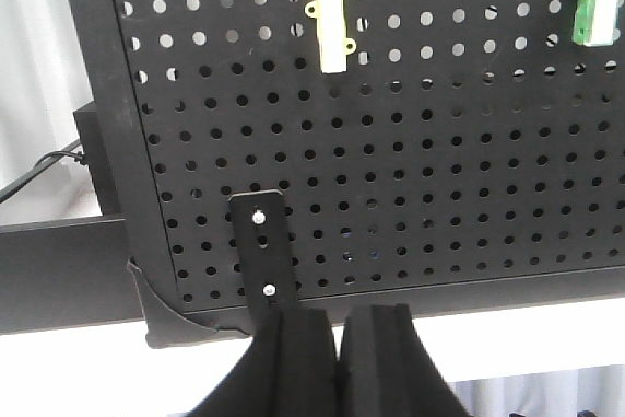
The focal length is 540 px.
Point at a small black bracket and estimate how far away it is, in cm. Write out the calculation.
Location: (263, 254)
Endpoints: (239, 264), (292, 254)
Span in the image = sqrt((292 - 239)^2 + (264 - 254)^2) = 54 px
Physical span: about 3.0 cm
Depth = focal length * physical span / span in the image = 540 * 3.0 / 54 = 30.0 cm
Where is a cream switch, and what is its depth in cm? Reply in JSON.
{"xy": [330, 32], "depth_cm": 25.4}
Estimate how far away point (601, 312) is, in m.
0.33
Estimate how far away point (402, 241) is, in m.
0.31
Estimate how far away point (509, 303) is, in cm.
33.4
